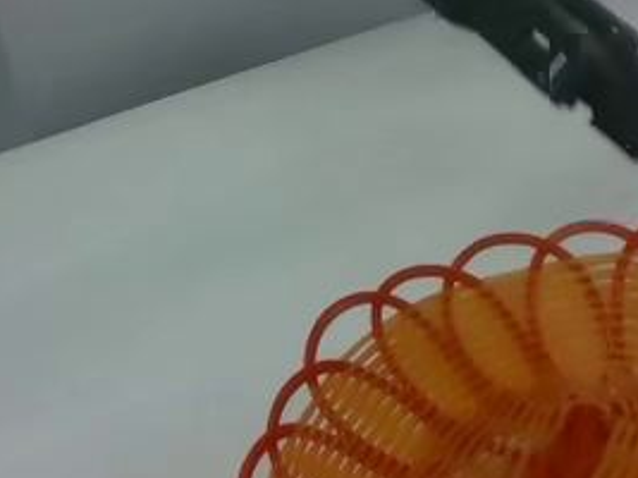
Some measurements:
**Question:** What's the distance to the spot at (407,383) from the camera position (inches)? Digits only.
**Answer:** 17.3

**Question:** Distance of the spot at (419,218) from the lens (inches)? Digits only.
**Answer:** 24.2

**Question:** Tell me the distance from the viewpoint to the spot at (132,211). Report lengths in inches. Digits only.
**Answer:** 27.5

